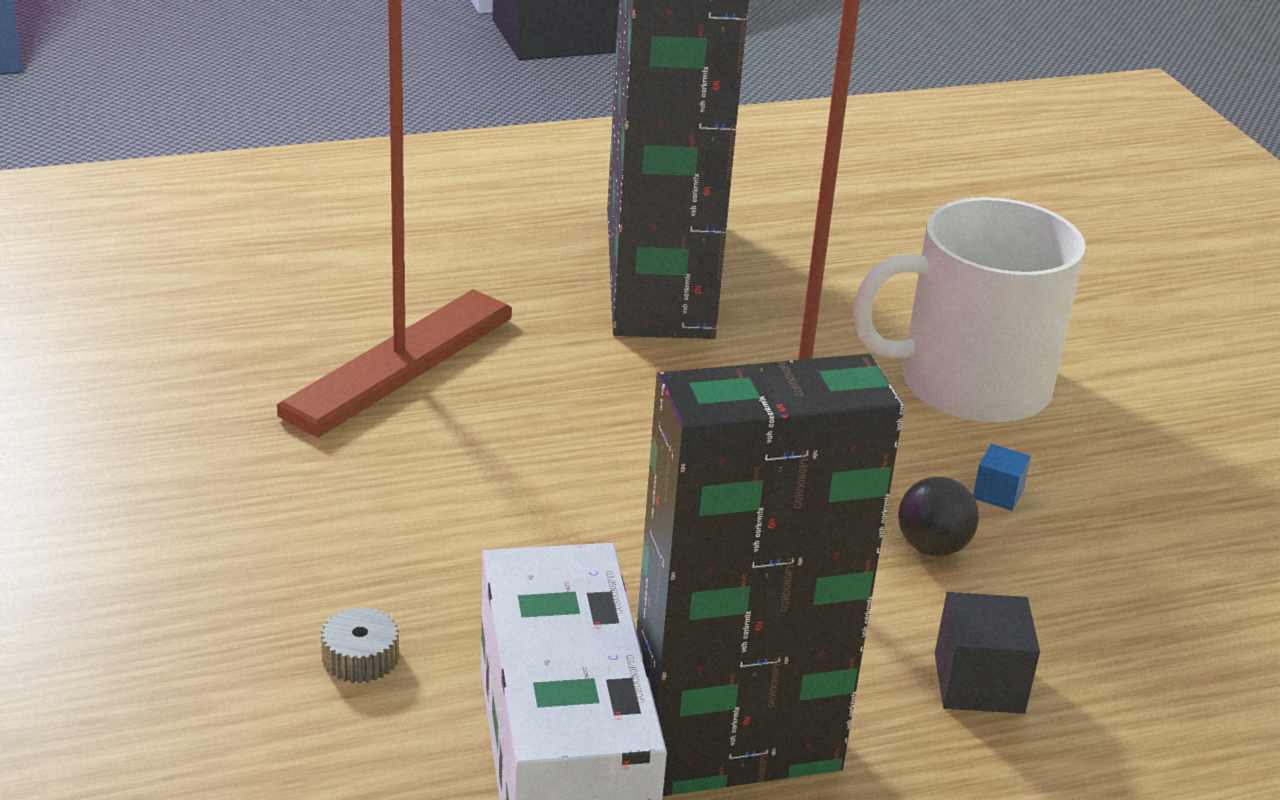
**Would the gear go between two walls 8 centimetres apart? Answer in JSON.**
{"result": true}

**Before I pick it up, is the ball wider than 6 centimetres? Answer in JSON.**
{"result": false}

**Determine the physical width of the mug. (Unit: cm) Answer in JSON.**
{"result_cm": 11.4}

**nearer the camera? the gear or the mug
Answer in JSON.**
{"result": "gear"}

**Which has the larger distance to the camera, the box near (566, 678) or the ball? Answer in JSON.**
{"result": "ball"}

